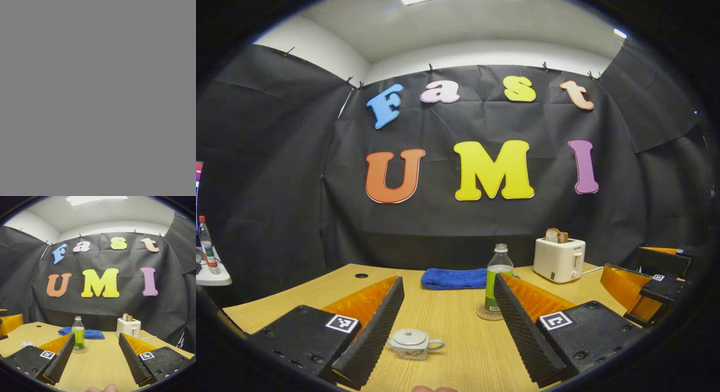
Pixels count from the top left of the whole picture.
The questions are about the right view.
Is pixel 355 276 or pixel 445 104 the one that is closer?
pixel 355 276

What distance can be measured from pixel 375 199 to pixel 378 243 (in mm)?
228

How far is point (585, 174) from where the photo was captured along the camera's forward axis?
712mm

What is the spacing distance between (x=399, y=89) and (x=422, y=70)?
0.29 meters

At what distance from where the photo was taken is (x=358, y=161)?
0.83m

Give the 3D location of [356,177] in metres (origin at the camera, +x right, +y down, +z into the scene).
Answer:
(-0.501, -0.107, 0.808)

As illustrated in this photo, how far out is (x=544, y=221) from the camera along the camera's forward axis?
27.78 inches

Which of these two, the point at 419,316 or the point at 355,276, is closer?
the point at 419,316

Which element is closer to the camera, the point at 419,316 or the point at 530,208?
the point at 419,316

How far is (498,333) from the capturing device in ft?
0.84

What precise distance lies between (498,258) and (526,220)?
0.41m

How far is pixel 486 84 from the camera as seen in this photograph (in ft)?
2.82

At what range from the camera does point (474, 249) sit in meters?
0.70

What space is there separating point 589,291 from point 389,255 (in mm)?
766

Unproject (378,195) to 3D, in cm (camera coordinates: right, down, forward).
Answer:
(-35.7, -0.7, 77.7)

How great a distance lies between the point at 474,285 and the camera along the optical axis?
0.52m

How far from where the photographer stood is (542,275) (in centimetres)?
54.2

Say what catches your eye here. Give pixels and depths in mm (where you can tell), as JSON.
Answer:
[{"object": "white toaster", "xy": [559, 257], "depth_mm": 472}, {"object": "folded blue towel", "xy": [453, 277], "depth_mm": 571}, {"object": "round coaster", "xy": [488, 314], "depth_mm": 338}, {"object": "small white teapot", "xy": [412, 342]}, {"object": "wooden table", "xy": [459, 330], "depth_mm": 281}]
